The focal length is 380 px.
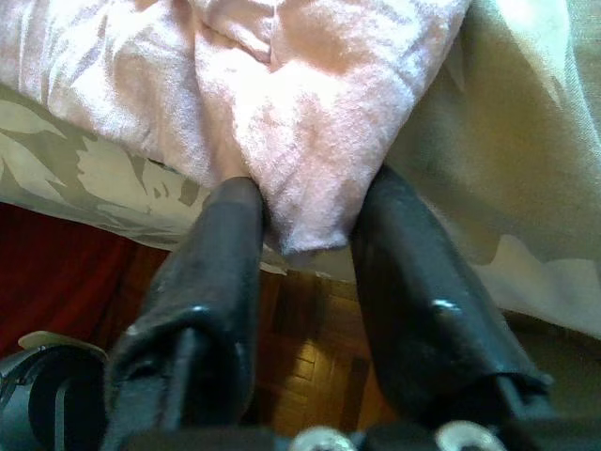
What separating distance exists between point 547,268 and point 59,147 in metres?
0.25

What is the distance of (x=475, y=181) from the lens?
9.6 cm

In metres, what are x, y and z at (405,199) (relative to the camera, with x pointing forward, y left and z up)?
(0.070, -0.020, 0.004)

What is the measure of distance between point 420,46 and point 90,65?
11.2cm

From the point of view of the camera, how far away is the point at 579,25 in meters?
0.07

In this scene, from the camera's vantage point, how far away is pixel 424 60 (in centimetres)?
7.5

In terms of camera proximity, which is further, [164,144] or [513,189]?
[164,144]

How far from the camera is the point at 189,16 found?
0.362 ft

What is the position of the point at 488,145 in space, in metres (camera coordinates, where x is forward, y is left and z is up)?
(0.090, -0.046, 0.019)

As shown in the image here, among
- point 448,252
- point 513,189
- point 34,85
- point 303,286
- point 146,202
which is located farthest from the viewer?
point 303,286

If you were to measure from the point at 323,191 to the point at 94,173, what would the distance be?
0.20 m

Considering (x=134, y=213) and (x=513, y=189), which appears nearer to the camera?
(x=513, y=189)

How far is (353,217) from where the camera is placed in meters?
0.08

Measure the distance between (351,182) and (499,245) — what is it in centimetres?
6.8

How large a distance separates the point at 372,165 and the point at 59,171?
0.756ft

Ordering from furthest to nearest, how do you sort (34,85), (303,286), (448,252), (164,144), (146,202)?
(303,286) → (146,202) → (34,85) → (164,144) → (448,252)

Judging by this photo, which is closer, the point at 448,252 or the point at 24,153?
the point at 448,252

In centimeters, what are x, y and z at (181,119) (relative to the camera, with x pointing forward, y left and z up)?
(11.2, 3.5, 3.1)

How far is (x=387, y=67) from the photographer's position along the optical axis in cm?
7.1

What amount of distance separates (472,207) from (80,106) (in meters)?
0.14

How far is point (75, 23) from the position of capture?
5.10 inches

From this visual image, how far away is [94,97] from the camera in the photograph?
129 millimetres

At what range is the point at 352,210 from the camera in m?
0.08
